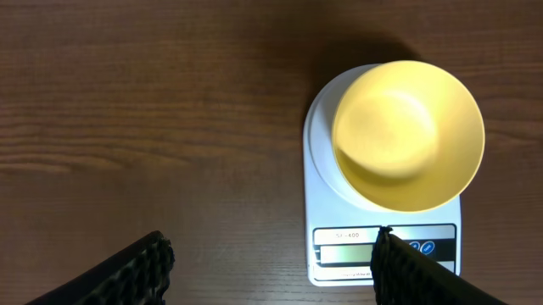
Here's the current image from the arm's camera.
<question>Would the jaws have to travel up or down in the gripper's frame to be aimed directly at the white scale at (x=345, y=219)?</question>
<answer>down</answer>
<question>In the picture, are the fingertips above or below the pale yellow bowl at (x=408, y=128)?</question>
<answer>below</answer>
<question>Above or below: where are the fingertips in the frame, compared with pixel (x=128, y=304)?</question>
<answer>above</answer>
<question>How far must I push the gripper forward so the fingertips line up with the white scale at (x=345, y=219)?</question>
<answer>about 14.4 cm</answer>
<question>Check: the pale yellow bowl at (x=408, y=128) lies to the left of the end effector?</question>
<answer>no</answer>
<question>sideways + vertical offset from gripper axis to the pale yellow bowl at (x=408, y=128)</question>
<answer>right 12.7 cm, down 2.0 cm</answer>
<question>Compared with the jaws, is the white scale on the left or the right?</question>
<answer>right</answer>
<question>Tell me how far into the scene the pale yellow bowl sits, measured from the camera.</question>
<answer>about 25.7 cm</answer>
